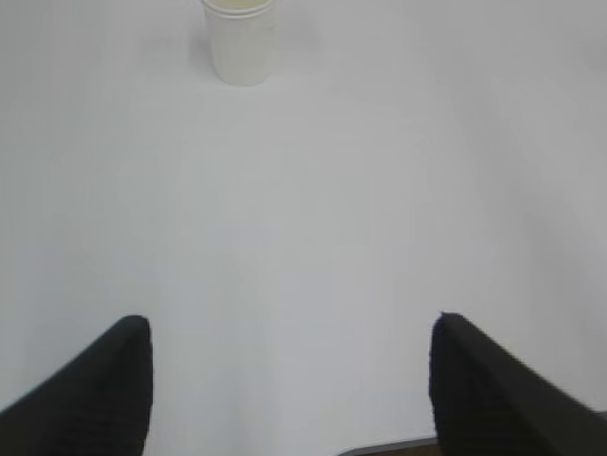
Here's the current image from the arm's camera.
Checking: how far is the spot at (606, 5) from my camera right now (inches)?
24.9
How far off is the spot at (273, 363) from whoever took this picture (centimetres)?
36.2
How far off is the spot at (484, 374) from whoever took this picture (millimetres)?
94
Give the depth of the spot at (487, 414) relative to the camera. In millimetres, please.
93
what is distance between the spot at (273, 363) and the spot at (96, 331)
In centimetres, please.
11.8
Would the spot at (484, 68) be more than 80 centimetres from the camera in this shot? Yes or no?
No
